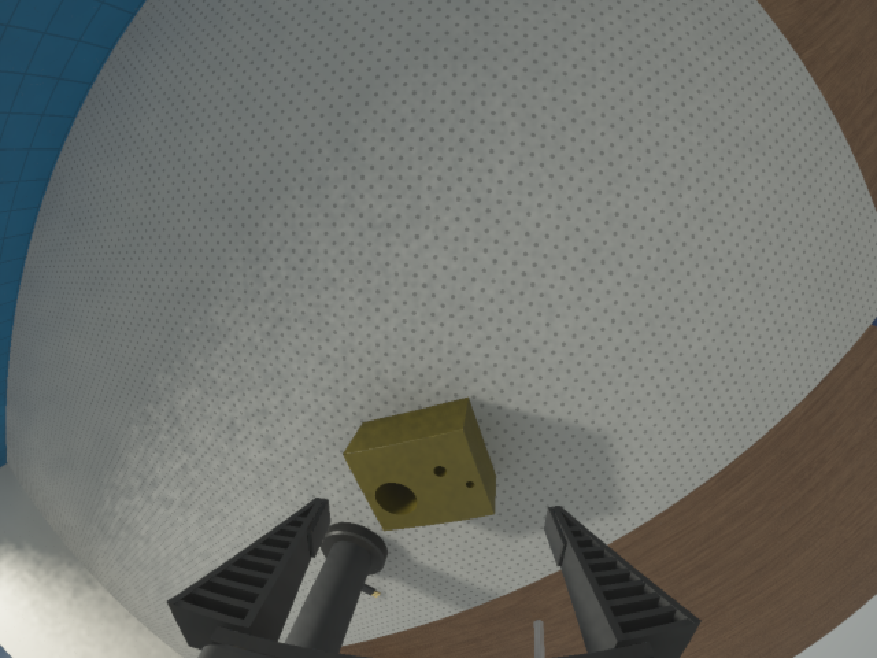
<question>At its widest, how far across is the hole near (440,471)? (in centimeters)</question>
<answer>About 1.2 cm</answer>
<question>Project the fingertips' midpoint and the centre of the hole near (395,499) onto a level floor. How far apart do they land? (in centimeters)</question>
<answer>About 15.3 cm</answer>
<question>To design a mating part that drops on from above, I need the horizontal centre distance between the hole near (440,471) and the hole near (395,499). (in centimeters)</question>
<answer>About 5.8 cm</answer>
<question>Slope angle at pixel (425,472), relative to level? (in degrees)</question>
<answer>About 0 degrees</answer>
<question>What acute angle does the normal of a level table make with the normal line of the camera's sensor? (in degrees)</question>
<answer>About 18 degrees</answer>
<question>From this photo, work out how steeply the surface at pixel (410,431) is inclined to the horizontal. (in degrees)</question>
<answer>About 90 degrees</answer>
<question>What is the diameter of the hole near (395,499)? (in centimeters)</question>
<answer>About 4.2 cm</answer>
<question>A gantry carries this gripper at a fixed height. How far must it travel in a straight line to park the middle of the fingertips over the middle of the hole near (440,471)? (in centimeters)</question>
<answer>About 10.1 cm</answer>
